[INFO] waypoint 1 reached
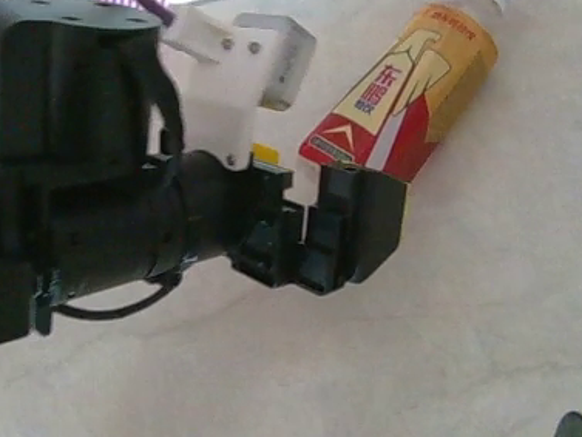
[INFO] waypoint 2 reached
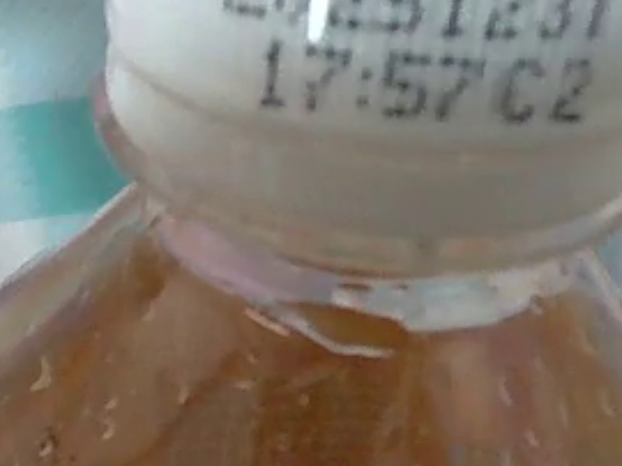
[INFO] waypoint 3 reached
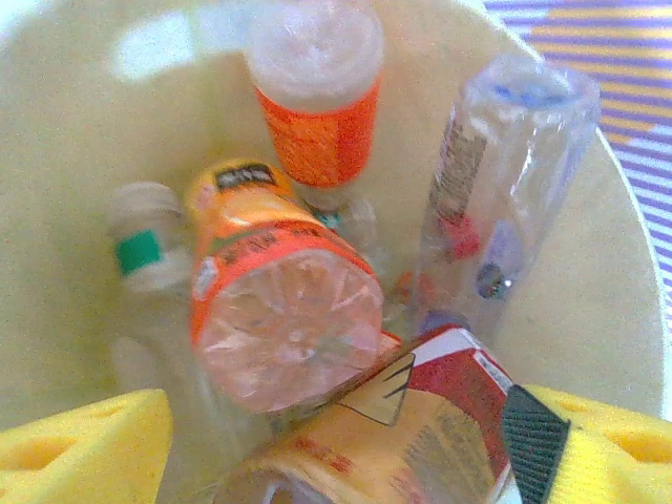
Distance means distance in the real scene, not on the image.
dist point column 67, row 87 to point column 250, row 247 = 9.7 centimetres
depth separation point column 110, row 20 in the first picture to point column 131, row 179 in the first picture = 4.2 centimetres
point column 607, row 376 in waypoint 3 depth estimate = 17.5 centimetres
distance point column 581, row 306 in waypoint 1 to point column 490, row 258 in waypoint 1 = 5.8 centimetres
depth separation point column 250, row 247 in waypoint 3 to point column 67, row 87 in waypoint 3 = 2.5 centimetres
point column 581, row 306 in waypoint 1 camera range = 35.5 centimetres
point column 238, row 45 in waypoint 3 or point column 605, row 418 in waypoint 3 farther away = point column 238, row 45 in waypoint 3
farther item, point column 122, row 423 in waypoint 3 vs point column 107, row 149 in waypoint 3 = point column 107, row 149 in waypoint 3
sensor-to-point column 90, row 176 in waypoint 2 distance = 63.6 centimetres
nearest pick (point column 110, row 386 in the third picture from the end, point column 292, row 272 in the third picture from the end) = point column 292, row 272 in the third picture from the end
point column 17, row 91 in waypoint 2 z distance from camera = 59.5 centimetres
